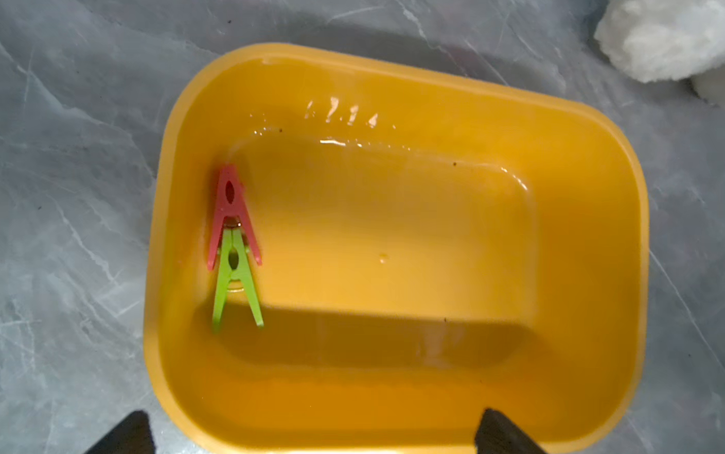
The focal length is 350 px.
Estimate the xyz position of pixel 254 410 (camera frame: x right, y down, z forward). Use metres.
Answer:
(-0.053, 0.083, 0.160)

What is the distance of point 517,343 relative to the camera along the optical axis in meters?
0.25

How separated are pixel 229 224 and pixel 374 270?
93 mm

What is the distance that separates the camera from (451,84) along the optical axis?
17.5cm

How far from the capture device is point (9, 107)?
16.6cm

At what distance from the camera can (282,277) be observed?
0.668ft

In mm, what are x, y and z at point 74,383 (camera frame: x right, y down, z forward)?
(-156, 80, 169)

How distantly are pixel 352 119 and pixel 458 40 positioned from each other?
4.45 inches

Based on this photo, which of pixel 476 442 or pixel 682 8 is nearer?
pixel 476 442

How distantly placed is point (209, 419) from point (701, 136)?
1.374 feet

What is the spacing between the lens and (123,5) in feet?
0.62

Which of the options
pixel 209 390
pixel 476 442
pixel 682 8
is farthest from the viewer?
pixel 682 8

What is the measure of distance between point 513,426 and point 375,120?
0.517 feet

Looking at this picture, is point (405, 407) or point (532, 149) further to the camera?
point (532, 149)

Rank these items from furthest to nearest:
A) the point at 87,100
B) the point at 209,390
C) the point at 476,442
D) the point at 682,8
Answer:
the point at 682,8
the point at 87,100
the point at 209,390
the point at 476,442

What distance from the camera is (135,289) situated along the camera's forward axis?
0.593 ft

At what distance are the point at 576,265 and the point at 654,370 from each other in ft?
0.46

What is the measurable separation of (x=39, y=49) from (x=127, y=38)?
4.6cm

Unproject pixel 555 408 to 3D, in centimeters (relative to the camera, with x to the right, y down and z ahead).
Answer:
(10.2, 9.1, 19.7)

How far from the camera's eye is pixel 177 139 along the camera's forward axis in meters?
0.13

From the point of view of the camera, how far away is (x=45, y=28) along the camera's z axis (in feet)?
0.57

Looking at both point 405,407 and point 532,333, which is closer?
point 405,407

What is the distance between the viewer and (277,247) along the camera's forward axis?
20.4cm
